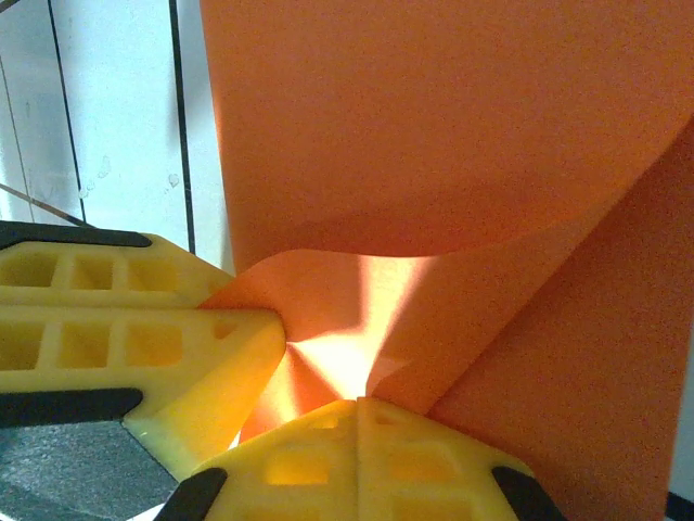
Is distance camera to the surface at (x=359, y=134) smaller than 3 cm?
nope
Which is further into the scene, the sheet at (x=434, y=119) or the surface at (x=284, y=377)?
surface at (x=284, y=377)
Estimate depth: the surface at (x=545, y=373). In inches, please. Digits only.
2.5
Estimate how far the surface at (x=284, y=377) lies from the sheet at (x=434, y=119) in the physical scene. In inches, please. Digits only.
2.8
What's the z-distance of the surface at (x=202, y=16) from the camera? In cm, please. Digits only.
10.1
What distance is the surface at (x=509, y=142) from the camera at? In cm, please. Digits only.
6.0
